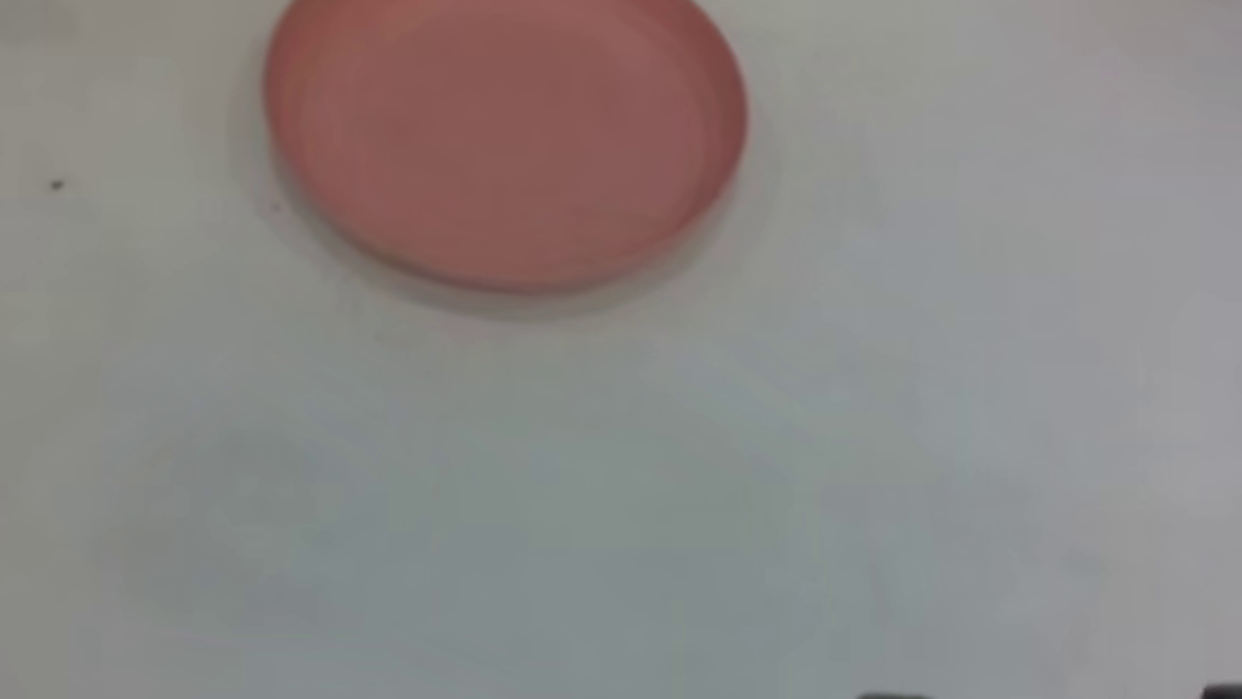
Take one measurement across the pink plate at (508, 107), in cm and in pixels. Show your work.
True span ≈ 20.3 cm
Edge pixels: (268, 109), (746, 109)
Apparent span = 746 − 268 = 478 px
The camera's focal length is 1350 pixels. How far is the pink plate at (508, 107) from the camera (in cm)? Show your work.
Distance = focal length × true span ÷ apparent span = 1350 × 20.3 ÷ 478 = 57.3 cm
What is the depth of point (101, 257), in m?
0.527
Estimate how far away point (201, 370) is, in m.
0.504
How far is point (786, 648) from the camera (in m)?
0.465
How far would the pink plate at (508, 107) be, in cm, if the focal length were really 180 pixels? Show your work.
Distance = focal length × true span ÷ apparent span = 180 × 20.3 ÷ 478 = 7.6 cm
